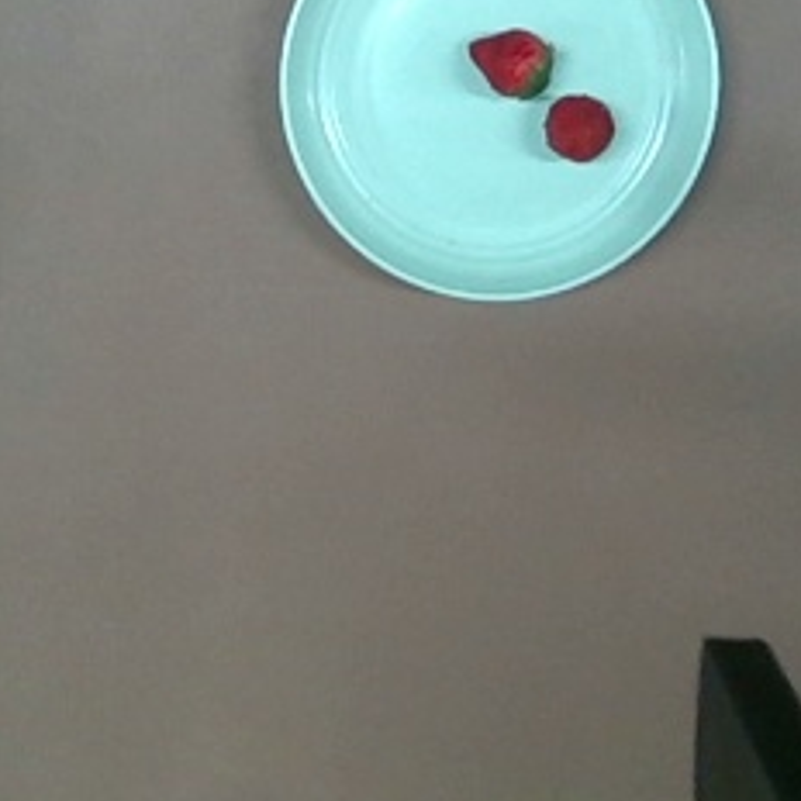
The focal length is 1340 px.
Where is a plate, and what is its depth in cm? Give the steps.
Location: (429, 167)
Endpoints: (281, 81), (716, 81)
Size in pixels = 716 − 281 = 435 px
Real size ≈ 19.8 cm
Depth = focal length × real size / size in pixels = 1340 × 19.8 / 435 = 61.0 cm
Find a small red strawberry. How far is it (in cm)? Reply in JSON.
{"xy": [512, 56], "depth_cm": 60.2}
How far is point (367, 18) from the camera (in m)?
0.623
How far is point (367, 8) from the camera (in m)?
0.622
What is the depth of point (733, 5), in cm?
62.6
